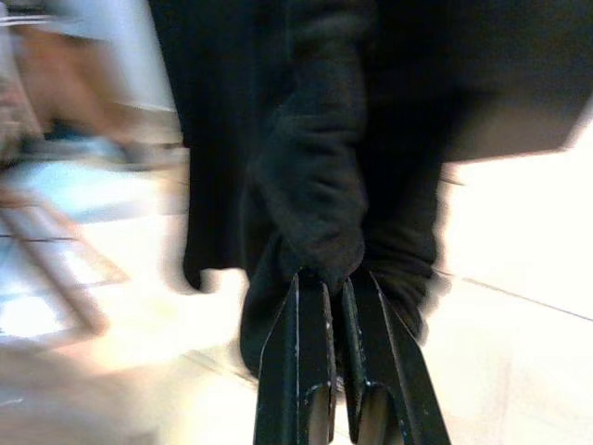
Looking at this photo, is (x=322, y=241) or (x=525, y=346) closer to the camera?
(x=322, y=241)

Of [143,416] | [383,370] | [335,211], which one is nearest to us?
[383,370]

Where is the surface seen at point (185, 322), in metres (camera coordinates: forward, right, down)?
(0.902, -0.268, 0.261)

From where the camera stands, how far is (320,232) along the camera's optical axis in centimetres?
9.0

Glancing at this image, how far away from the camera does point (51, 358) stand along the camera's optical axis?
2.926 ft

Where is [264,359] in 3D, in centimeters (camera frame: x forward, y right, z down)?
(7.0, -0.6, 2.7)

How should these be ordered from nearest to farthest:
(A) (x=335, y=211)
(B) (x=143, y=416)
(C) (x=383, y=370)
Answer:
(C) (x=383, y=370) → (A) (x=335, y=211) → (B) (x=143, y=416)

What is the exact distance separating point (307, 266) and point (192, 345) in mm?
853

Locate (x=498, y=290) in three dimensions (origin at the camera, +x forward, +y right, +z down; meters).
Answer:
(0.894, 0.487, 0.184)

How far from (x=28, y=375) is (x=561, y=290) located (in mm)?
1264

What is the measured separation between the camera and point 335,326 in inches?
3.22

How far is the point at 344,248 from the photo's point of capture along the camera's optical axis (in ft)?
0.291

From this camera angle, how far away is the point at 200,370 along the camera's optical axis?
31.80 inches

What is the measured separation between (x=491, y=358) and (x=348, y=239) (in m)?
0.861

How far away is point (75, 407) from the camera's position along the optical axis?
0.797 metres

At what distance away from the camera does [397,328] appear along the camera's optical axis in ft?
0.248

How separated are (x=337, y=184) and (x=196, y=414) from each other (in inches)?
31.55

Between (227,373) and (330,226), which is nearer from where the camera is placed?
(330,226)

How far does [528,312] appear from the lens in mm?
853

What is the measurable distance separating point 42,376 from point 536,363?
1.090m

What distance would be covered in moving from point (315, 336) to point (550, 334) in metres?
0.963

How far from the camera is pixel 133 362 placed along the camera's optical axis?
0.855 metres
